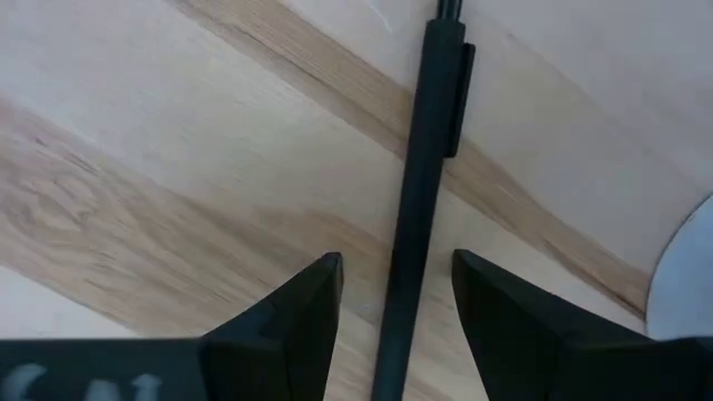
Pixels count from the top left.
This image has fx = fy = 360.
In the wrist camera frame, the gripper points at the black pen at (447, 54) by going up.
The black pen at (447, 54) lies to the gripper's right.
